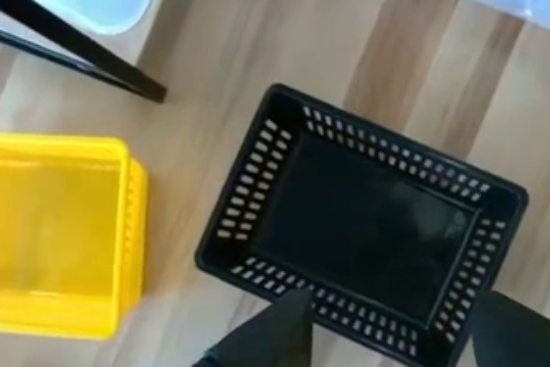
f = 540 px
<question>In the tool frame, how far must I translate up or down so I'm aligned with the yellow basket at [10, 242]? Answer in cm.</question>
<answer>8.3 cm down</answer>
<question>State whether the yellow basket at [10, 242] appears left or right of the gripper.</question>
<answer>left</answer>
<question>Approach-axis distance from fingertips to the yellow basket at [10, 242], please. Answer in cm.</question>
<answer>24.6 cm</answer>
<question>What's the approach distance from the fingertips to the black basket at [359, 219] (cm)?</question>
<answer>23.6 cm</answer>
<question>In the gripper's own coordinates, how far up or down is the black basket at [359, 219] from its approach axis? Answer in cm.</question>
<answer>6.2 cm down</answer>
